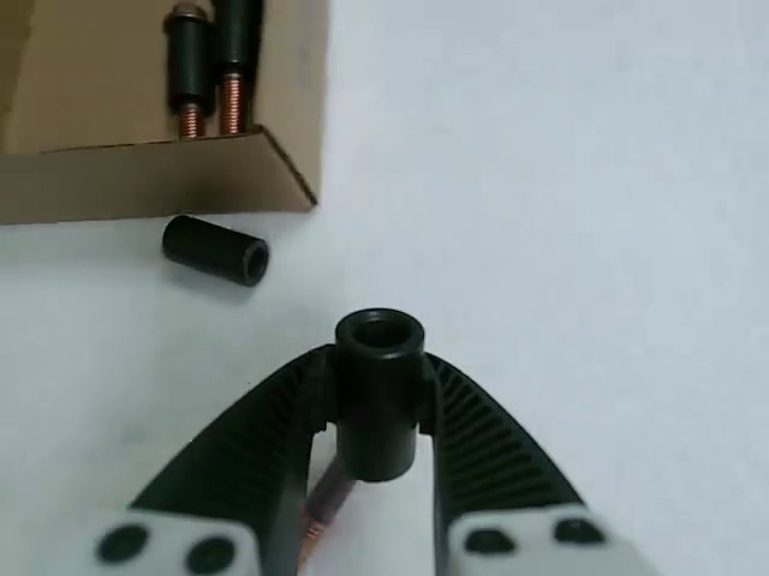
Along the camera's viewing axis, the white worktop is 19 cm out.
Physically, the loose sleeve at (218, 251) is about 4 cm in length.
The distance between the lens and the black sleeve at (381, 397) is 12 cm.
